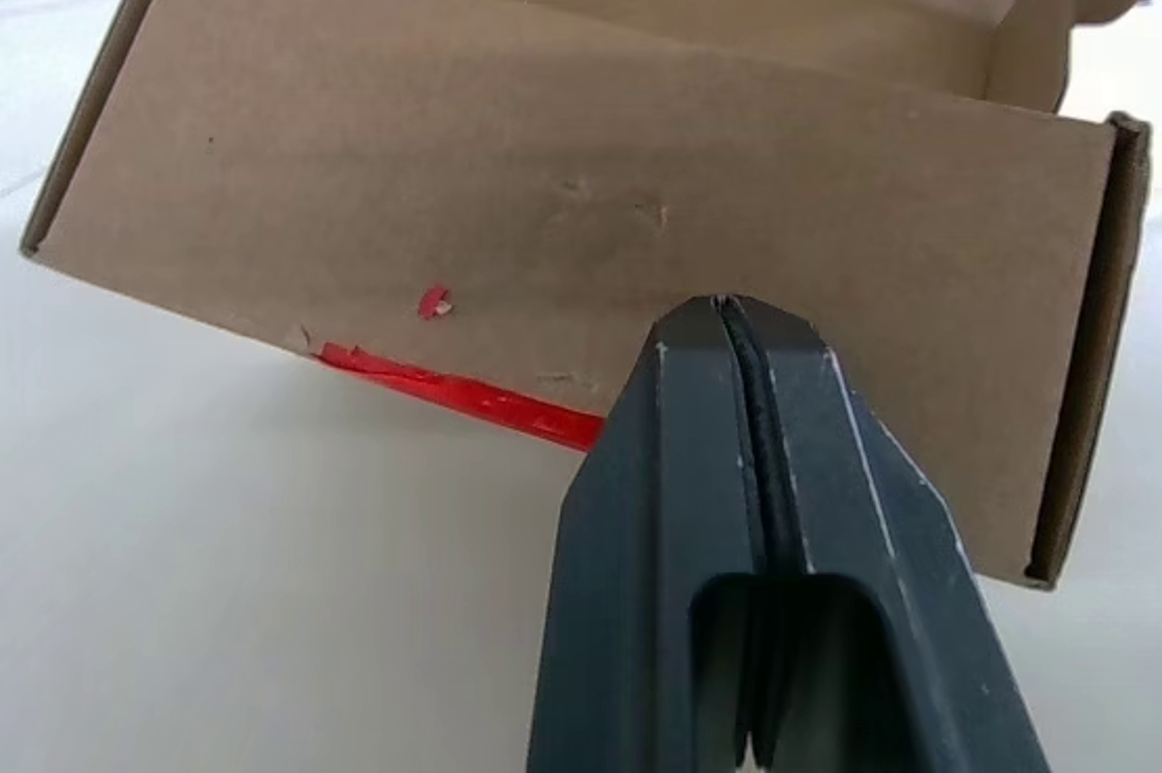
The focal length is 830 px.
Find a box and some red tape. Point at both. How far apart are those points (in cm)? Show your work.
Box: pixel (314, 141), depth ≈ 11.7 cm
Red tape: pixel (475, 397), depth ≈ 10.9 cm
Offset in the image plane ≈ 4.3 cm
Depth offset = 11.7 - 10.9 = 0.8 cm
Straight-line distance = sqrt(offset in the image plane^2 + depth offset^2) = sqrt(4.3^2 + 0.8^2) = 4.4 cm
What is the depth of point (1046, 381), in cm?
9.9
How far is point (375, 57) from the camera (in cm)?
11.8
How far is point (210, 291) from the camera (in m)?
0.114
